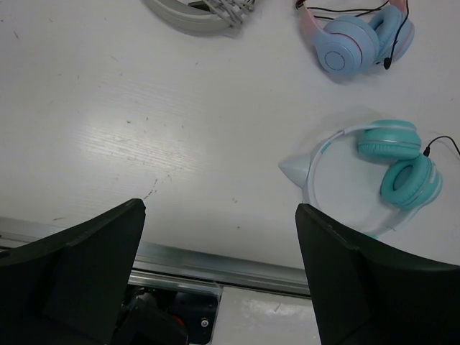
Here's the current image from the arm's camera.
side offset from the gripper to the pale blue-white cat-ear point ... 106 millimetres to the right
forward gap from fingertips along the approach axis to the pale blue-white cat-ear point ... 210 millimetres
